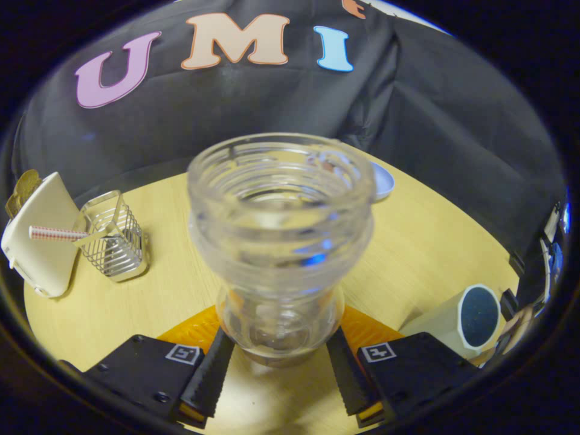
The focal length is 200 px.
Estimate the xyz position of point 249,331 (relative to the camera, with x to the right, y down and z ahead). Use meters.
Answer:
(-0.022, 0.071, 0.089)

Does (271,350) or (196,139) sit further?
(196,139)

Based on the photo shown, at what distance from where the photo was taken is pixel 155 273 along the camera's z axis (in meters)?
0.193

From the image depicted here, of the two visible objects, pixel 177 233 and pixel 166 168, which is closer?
pixel 177 233

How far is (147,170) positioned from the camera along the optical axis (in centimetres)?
45.8

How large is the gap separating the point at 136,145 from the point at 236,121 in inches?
12.23

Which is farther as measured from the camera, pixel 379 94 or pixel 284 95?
pixel 379 94

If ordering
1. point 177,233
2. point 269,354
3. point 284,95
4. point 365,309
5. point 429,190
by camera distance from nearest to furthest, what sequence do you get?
point 269,354
point 365,309
point 177,233
point 429,190
point 284,95

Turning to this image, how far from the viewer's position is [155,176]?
1.585 feet

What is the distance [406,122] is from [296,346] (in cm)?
105.6

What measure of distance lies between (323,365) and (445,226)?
379 mm

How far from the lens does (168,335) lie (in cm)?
7.7

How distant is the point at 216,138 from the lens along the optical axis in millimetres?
522

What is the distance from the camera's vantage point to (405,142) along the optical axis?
2.590ft

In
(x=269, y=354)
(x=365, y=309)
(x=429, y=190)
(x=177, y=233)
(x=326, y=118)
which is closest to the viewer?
(x=269, y=354)

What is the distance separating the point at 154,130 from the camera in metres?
0.403

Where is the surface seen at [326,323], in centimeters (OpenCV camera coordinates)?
(2.1, 6.7, 9.3)

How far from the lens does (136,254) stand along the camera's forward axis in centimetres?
17.8

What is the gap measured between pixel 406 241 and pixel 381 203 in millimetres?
112

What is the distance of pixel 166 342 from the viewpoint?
63 millimetres

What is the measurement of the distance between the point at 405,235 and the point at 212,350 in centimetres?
33.1

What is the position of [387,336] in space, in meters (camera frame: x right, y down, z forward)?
(0.054, 0.073, 0.079)

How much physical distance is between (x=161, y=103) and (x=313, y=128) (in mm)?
526
